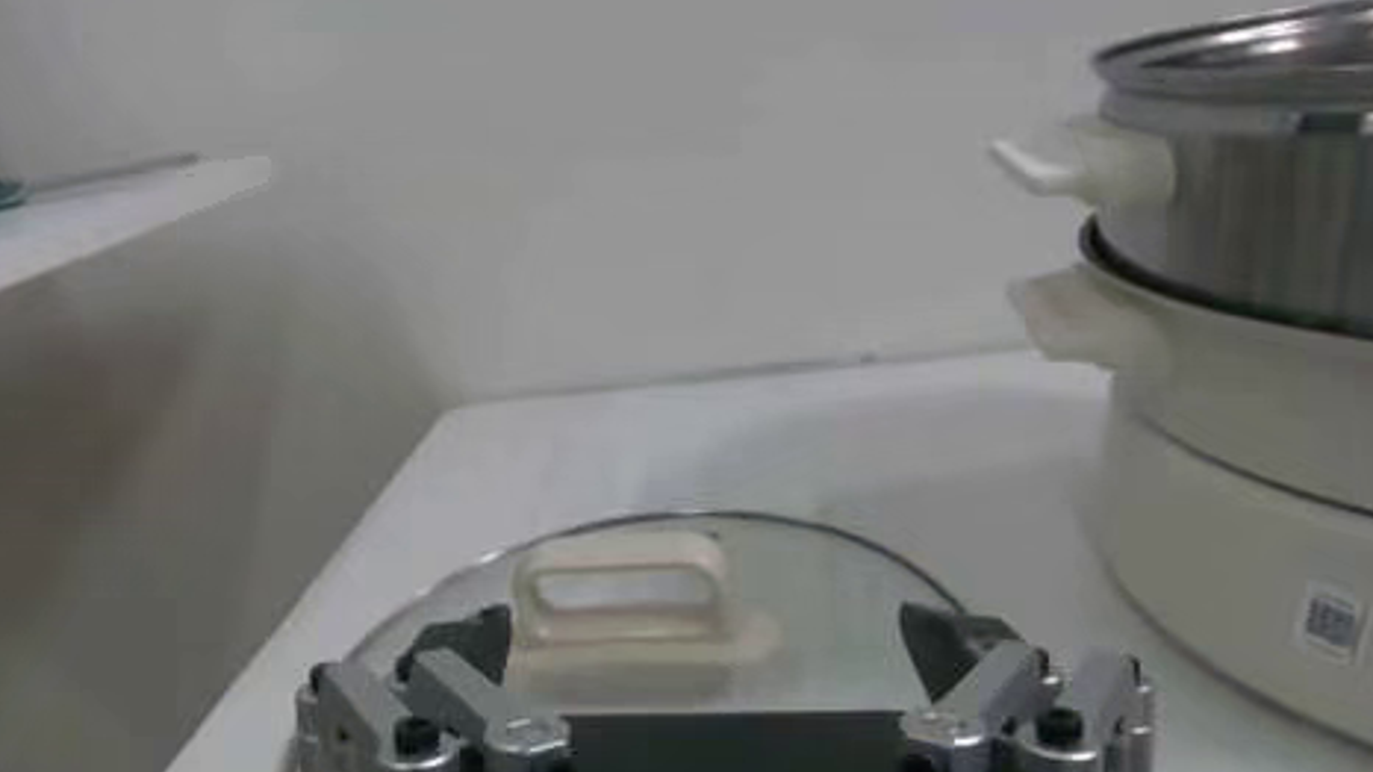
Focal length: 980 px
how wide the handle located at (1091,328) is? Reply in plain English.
That'd be about 2.9cm.
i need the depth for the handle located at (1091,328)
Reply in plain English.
It's about 34.3cm away.
